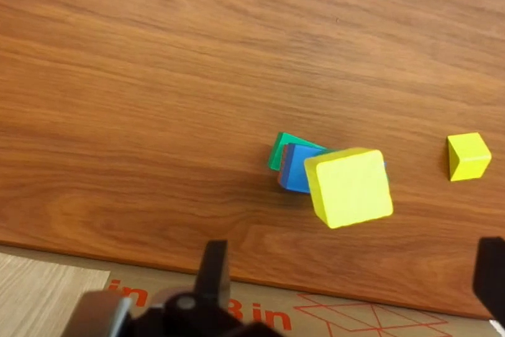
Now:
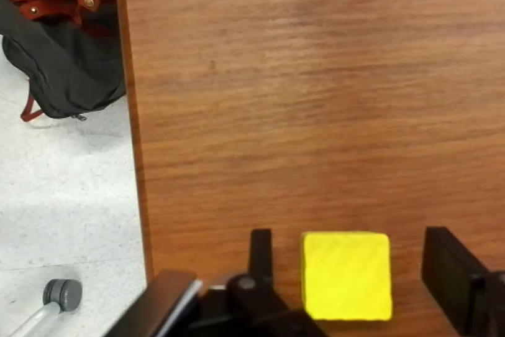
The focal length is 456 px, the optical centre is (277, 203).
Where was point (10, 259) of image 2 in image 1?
out of view
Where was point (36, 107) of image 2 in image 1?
out of view
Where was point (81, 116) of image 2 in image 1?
out of view
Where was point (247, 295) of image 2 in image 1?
on the gripper
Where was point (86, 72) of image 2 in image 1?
out of view
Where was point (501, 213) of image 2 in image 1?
[76, 104]
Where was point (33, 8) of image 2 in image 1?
out of view
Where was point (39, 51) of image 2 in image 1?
out of view
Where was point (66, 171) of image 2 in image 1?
out of view
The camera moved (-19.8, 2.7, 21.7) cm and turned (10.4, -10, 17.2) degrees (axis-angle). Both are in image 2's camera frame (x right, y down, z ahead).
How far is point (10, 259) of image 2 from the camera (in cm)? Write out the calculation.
Match in image 1: out of view, so can't triangulate
Estimated depth ~ 95.8 cm
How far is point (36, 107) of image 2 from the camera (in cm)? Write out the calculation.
Match in image 1: out of view, so can't triangulate
Estimated depth ~ 88.2 cm
